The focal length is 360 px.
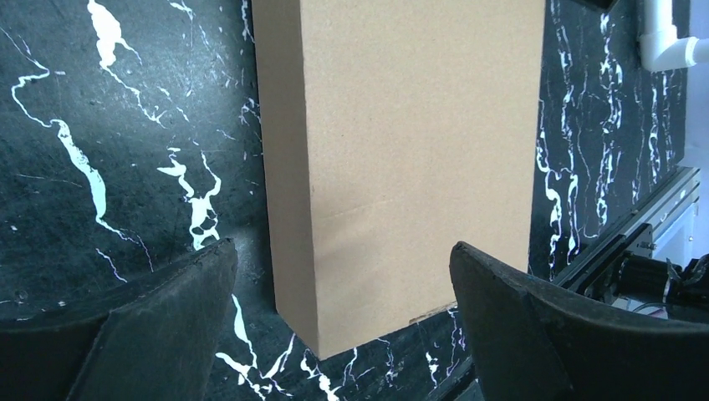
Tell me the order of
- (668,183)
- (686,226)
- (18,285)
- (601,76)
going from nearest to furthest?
(18,285)
(601,76)
(668,183)
(686,226)

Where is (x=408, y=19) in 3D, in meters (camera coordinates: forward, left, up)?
(0.181, -0.030, 0.093)

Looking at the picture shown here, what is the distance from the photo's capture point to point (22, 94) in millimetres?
156

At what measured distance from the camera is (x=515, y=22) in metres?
0.223

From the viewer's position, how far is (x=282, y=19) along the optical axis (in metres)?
0.168

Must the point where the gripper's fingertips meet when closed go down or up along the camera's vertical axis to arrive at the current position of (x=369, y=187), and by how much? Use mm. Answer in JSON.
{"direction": "up", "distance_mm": 26}

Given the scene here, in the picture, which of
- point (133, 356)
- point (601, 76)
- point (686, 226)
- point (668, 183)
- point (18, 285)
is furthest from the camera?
point (686, 226)

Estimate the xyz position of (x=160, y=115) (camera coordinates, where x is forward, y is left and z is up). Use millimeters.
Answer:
(185, 96, 45)

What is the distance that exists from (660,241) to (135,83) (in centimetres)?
76.1

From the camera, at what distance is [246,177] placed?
0.701 ft

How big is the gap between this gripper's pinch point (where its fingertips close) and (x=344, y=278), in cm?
4.1

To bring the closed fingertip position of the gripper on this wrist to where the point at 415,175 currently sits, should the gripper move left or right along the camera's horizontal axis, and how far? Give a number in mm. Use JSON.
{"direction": "right", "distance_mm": 40}

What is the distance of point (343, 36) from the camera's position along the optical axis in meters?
0.164

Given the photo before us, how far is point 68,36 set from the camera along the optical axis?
16.0cm

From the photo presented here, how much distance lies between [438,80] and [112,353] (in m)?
0.186

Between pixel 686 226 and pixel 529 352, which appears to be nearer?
pixel 529 352

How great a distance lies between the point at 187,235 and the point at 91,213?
0.046m

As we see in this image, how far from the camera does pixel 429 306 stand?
0.731 ft

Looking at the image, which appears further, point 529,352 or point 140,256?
point 140,256

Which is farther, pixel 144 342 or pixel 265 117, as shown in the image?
pixel 265 117

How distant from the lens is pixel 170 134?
0.619ft

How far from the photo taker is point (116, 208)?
0.594 feet

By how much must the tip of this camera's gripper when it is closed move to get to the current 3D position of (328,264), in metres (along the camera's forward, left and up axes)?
(0.030, 0.007, -0.012)

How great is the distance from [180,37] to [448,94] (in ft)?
0.479

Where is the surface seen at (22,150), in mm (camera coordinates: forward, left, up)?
(158, 144, 24)

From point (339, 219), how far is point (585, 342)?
12.4 cm

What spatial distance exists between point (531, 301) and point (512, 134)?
0.182 m
